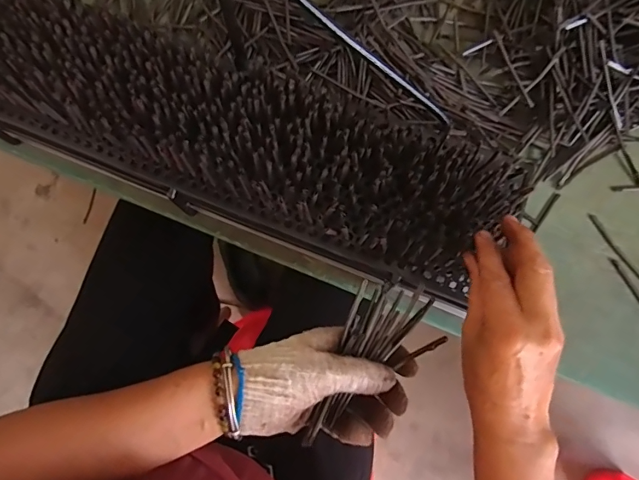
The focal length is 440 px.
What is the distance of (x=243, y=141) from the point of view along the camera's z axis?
364mm

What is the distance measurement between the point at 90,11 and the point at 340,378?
0.389 meters

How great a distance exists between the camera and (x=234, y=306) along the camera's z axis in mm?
1033

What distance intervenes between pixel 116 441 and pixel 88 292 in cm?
28.0

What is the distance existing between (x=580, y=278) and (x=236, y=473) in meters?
0.392

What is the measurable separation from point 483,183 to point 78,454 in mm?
359

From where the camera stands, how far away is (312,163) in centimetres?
38.0

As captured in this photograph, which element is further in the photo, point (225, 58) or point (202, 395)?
point (225, 58)

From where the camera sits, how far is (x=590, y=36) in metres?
0.478

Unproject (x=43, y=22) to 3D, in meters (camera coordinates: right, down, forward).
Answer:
(-0.251, -0.198, 0.384)

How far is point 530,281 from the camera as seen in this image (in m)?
0.289

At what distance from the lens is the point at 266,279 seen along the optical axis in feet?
3.361

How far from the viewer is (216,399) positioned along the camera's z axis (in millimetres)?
312

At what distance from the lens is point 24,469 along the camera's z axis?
11.13 inches

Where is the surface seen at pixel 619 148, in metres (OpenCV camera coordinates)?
(0.332, -0.102, 0.487)

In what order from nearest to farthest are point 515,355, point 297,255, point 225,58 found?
point 515,355 → point 225,58 → point 297,255

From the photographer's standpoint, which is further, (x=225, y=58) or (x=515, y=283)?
(x=225, y=58)

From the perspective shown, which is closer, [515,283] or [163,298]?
[515,283]

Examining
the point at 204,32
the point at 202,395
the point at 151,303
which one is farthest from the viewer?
the point at 151,303

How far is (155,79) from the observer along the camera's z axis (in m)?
0.375

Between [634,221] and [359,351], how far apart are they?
0.348 meters

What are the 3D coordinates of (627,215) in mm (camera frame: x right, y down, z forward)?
(331, -27, 476)

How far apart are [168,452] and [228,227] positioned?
0.220 meters
